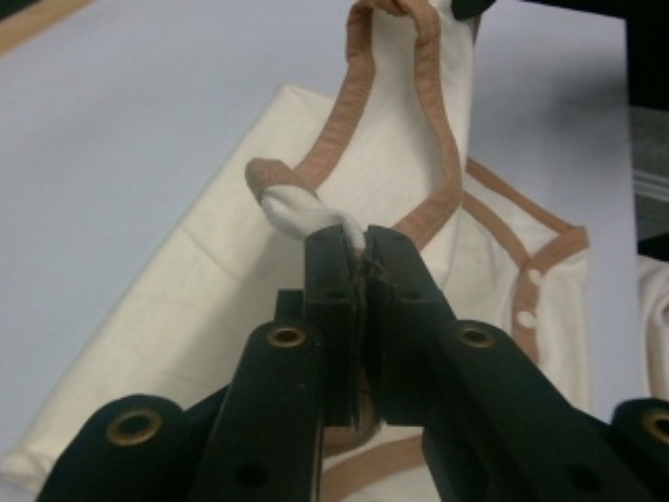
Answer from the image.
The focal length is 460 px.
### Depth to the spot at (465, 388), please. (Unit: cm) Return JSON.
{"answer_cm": 6.3}

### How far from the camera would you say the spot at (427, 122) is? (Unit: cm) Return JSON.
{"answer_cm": 17.5}

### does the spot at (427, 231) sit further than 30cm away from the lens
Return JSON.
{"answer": false}

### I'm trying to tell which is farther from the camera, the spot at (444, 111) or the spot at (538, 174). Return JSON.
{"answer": "spot at (538, 174)"}

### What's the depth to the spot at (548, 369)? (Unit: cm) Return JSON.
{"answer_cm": 20.4}

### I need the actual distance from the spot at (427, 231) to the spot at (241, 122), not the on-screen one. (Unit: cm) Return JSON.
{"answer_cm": 20.7}

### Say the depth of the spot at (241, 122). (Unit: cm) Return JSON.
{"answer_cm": 31.9}

